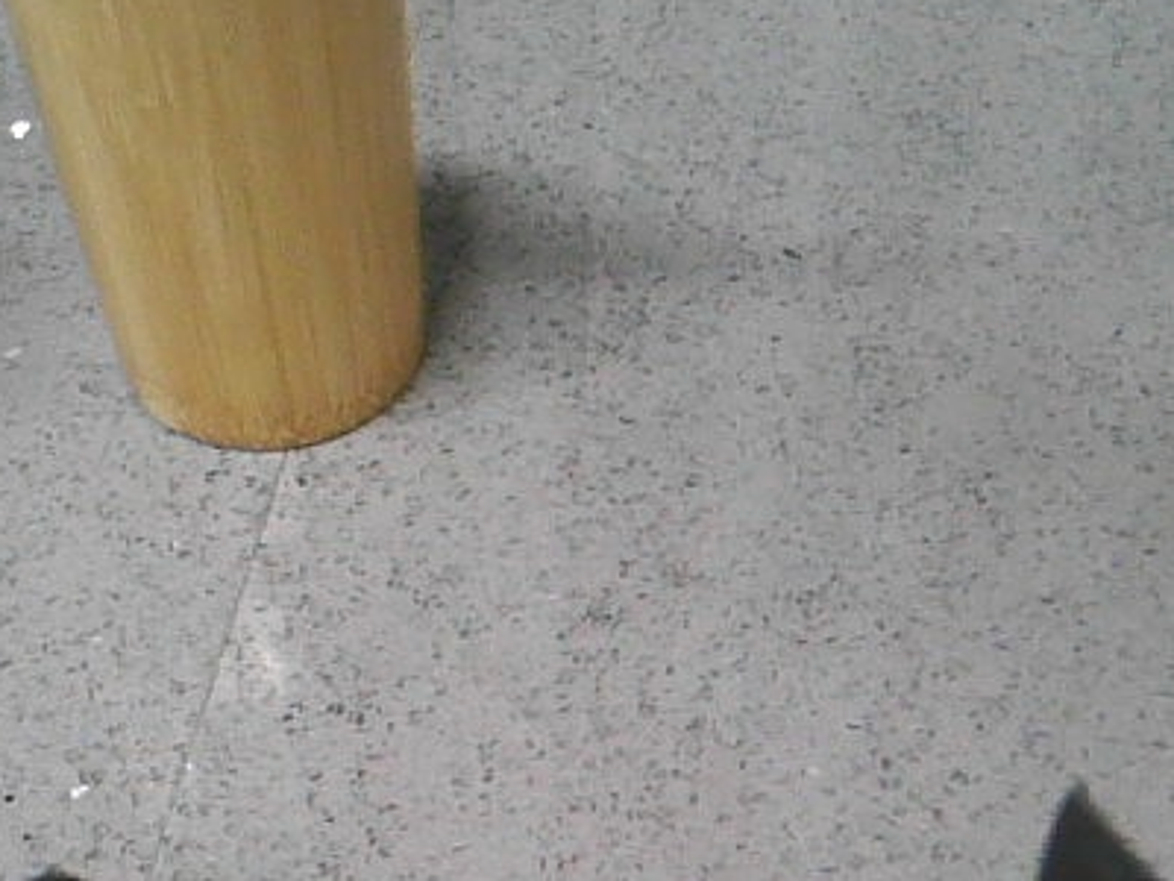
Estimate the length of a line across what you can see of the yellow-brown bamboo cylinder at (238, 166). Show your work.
Physical span ≈ 7.4 cm
Edge pixels: (63, 178), (412, 155)
Span in pixels = √((412 - 63)² + (178 - 155)²) = 350 px
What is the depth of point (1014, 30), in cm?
46.5
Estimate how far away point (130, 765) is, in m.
0.314
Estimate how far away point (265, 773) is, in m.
0.312
